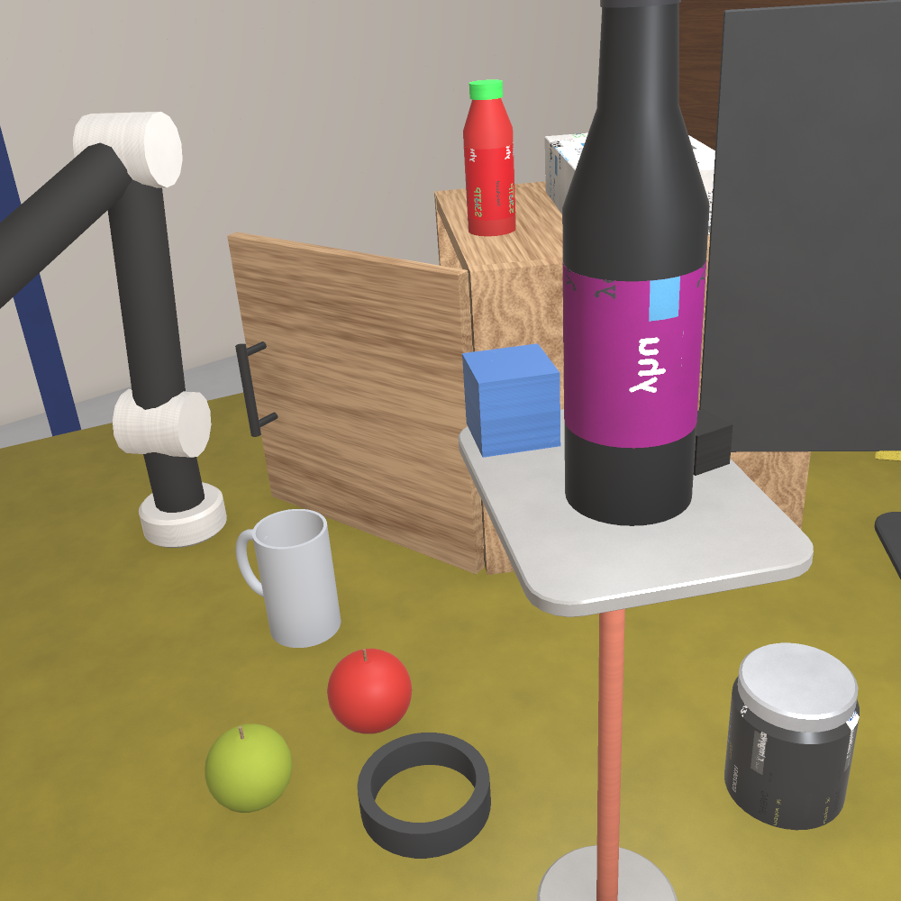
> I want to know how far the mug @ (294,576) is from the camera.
around 0.840 metres
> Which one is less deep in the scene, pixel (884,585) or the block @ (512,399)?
the block @ (512,399)
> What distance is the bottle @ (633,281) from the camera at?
around 0.387 metres
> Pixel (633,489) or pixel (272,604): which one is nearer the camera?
pixel (633,489)
